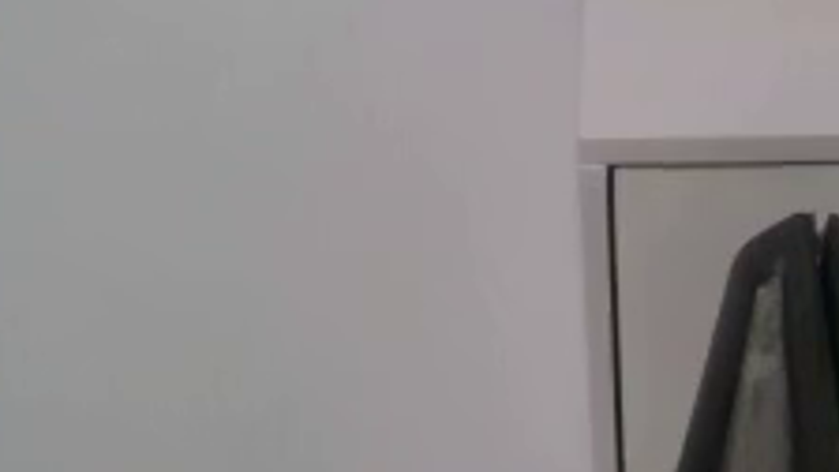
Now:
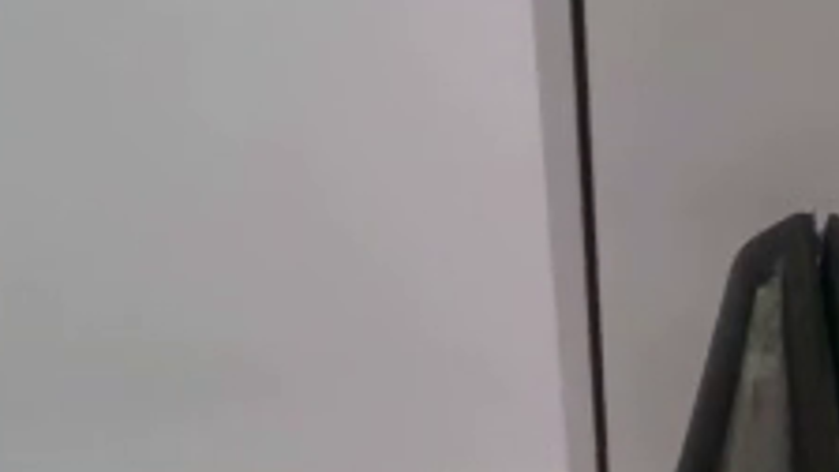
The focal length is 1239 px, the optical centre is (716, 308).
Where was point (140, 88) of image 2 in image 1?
[298, 454]
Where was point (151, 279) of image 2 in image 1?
out of view
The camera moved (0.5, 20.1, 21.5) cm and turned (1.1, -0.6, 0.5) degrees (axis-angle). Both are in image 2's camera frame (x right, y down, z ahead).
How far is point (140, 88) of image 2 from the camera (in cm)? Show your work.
In image 1: (298, 454)
Lens distortion: small
Without the rotation = (298, 454) rotated by (-1.1, 0.6, -0.5) degrees = (313, 481)
Parallax in y = 481 - 88 = 393 px
Pixels from centre = 481 - 308 = 173 px
Depth = (focal length * move down - pixels from centre * move ahead) / parallax = (1239 * 20.1 - 173 * 21.5) / 393 = (24903.9 - 3719.5) / 393 = 21184.4 / 393 = 53.9 cm
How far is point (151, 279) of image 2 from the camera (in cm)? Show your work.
In image 1: out of view, so can't triangulate
Depth by eye ≈ 59.9 cm
